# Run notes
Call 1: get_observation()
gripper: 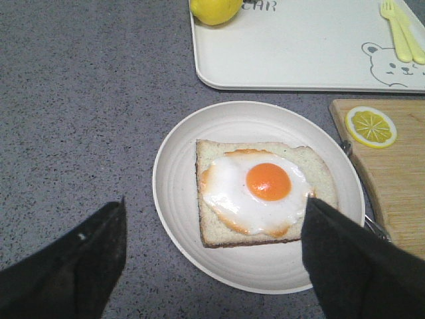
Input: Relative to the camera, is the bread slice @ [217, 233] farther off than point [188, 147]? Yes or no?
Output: no
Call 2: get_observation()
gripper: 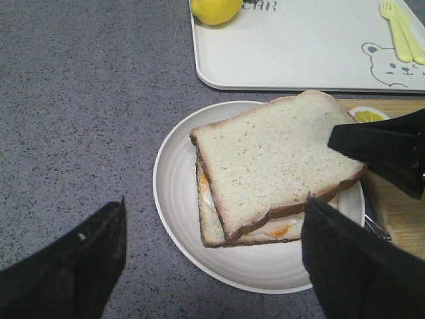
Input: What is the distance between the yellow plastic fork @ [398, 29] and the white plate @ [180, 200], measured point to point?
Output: 45.7 cm
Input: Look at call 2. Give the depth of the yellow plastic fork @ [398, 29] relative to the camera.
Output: 52.4 cm
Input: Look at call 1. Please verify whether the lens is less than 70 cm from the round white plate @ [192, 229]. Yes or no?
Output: yes
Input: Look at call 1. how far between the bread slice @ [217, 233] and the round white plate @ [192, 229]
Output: 2.5 cm
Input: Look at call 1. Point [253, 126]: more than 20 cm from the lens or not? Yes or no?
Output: yes
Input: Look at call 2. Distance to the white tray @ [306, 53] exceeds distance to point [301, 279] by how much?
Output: 19.9 cm
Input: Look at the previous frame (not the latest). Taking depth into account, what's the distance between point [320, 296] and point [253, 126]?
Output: 28.2 cm
